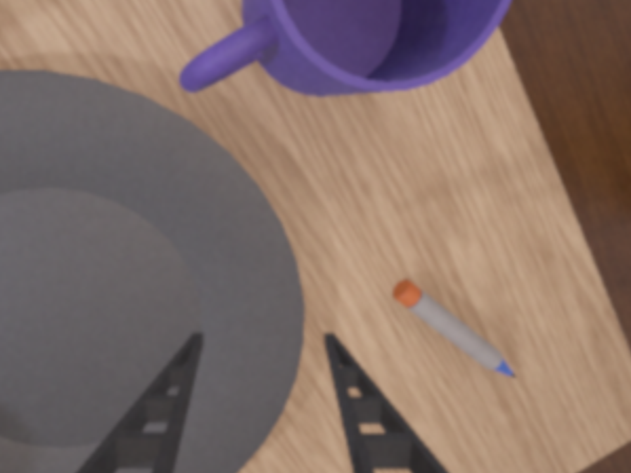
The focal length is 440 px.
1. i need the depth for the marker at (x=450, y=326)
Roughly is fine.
Around 26 centimeters.
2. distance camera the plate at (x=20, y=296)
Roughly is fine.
Around 21 centimeters.
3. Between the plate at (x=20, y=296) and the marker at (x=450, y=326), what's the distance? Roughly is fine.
Around 23 centimeters.
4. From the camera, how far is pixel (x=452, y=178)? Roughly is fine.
Around 25 centimeters.
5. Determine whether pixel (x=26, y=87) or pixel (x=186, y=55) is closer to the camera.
Pixel (x=26, y=87).
